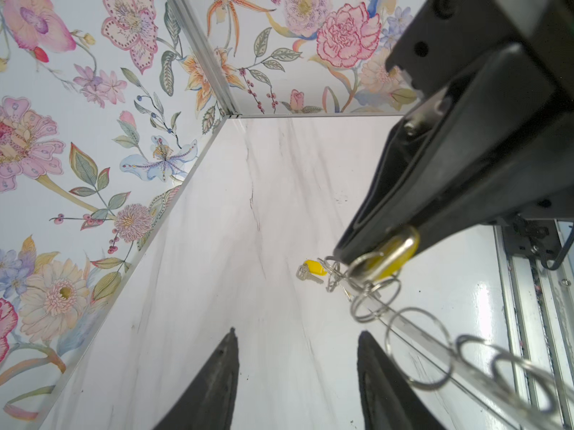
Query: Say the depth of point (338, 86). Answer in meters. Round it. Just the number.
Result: 0.68
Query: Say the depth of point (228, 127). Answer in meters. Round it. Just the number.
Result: 0.78
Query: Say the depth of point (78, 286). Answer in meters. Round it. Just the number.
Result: 0.53
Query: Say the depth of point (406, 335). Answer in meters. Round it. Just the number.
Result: 0.36
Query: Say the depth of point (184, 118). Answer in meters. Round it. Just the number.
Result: 0.73
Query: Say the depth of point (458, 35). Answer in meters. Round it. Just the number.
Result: 0.08
